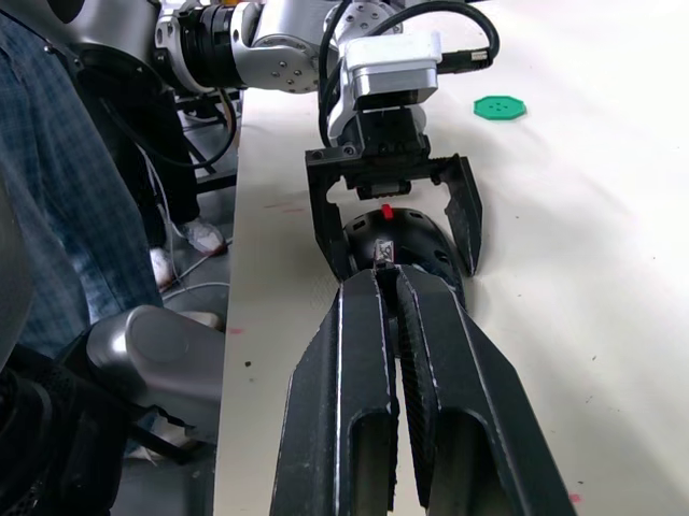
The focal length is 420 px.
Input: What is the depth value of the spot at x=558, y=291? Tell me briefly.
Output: Its depth is about 229 millimetres.
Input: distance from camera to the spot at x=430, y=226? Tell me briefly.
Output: Close to 243 millimetres.
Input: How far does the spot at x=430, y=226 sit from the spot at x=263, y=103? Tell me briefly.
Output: Looks like 304 millimetres.
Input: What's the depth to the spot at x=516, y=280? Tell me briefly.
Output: About 239 millimetres from the camera.
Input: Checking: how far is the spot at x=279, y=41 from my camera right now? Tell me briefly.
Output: Looks like 286 millimetres.
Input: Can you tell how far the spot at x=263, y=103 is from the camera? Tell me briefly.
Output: The depth is 469 millimetres.
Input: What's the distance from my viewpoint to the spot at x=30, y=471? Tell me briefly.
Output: The camera is 256 millimetres from the spot at x=30, y=471.
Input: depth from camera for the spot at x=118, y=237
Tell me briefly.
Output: I'd estimate 842 millimetres.
